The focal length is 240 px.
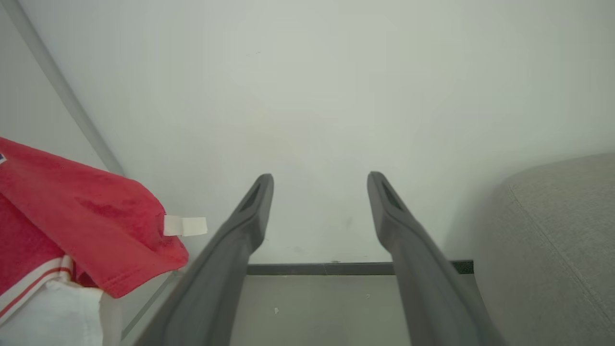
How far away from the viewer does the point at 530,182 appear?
1.091ft

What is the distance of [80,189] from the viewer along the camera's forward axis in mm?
227

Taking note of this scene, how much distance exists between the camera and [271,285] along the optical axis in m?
0.736

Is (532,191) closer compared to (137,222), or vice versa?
(137,222)

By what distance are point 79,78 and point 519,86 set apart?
0.912 m

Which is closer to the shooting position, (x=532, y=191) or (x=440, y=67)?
(x=532, y=191)

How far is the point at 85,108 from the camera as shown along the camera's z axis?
1.964 feet

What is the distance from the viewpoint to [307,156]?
1.713ft

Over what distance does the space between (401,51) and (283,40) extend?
199mm

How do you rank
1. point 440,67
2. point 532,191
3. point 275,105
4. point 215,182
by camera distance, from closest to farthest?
1. point 532,191
2. point 440,67
3. point 275,105
4. point 215,182

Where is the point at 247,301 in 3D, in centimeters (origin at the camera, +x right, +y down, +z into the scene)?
(-17.7, 38.4, 70.5)

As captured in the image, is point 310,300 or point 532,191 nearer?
point 532,191

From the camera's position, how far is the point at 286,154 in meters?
0.534

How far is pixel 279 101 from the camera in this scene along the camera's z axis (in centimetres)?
47.4

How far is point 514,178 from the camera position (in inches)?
14.37

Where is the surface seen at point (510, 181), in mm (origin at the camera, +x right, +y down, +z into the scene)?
(318, 15, 364)

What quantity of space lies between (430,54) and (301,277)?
65.7 cm

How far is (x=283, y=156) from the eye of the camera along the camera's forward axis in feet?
1.762

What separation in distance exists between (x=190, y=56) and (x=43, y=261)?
415mm

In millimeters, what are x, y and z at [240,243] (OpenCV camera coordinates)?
(-22, 24, 79)

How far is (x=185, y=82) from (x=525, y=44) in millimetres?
600

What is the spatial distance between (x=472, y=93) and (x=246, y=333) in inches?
29.14

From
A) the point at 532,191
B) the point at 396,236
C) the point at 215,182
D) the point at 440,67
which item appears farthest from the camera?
the point at 215,182
